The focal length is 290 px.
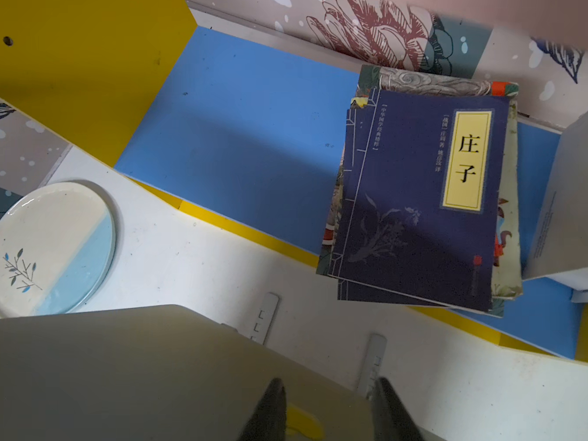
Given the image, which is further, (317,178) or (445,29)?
(445,29)

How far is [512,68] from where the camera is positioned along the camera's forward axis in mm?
431

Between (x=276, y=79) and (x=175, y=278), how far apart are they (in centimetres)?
30.1

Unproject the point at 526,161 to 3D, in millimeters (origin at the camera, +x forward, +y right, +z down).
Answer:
(273, 235, -56)

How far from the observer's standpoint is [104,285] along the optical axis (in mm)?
477

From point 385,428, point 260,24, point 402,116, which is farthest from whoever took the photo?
point 260,24

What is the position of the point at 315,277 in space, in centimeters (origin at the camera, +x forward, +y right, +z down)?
(42.5, 3.4, 7.7)

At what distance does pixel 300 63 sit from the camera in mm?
355

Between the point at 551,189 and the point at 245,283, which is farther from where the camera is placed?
the point at 245,283

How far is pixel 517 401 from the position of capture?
1.104 ft

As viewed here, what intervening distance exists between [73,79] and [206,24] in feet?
1.277

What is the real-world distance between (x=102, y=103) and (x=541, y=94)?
0.603m

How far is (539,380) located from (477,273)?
0.254 meters

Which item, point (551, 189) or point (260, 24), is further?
point (260, 24)

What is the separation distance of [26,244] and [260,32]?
1.683 ft

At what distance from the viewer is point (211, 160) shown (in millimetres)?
339

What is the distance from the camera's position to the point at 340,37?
53.7cm

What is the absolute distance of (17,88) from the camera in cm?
25.9

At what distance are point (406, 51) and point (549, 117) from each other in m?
0.259

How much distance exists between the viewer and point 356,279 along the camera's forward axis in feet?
0.822

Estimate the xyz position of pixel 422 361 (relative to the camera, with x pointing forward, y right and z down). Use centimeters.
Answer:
(36.9, 17.1, 17.3)

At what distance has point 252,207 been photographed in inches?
12.38

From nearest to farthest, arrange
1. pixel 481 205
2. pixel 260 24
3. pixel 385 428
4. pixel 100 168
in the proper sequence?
pixel 385 428 → pixel 481 205 → pixel 100 168 → pixel 260 24
